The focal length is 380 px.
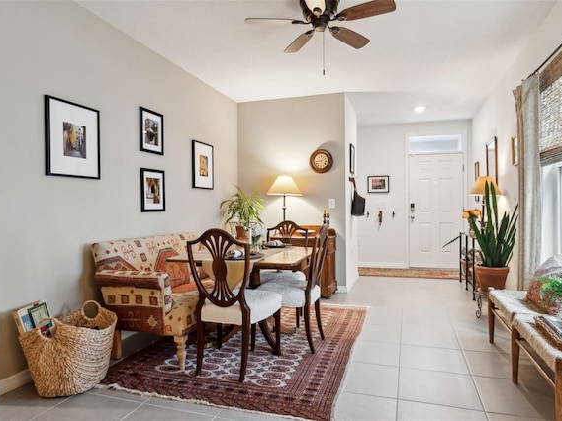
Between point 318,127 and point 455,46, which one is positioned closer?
point 455,46

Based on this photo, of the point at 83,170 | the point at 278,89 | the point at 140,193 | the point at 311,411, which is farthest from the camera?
the point at 278,89

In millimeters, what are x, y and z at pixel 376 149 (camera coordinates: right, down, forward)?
(1729, -1100, 6768)

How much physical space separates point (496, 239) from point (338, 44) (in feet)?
7.55

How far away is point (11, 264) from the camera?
2294mm

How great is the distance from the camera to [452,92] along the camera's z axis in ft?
15.6

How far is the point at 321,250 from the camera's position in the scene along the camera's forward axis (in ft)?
9.37

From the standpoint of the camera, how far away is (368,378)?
2360mm

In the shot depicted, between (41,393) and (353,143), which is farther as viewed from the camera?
(353,143)

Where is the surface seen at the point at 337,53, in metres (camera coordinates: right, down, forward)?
(0.53, -1.46, 3.49)

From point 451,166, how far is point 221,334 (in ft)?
16.9

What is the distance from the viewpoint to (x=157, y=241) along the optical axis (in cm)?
334

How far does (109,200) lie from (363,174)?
15.9 ft

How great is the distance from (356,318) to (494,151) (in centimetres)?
268

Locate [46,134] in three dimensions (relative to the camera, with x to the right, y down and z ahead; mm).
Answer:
(-1527, -495, 2511)

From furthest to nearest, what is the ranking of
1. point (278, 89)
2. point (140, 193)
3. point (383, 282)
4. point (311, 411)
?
point (383, 282), point (278, 89), point (140, 193), point (311, 411)

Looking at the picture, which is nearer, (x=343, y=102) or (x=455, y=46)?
(x=455, y=46)

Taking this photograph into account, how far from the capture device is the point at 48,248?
2.52 meters

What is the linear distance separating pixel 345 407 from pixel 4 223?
2219 mm

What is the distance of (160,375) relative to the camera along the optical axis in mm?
2469

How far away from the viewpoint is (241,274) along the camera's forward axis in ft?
7.87

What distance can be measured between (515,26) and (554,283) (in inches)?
86.8

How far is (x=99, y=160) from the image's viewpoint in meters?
2.92
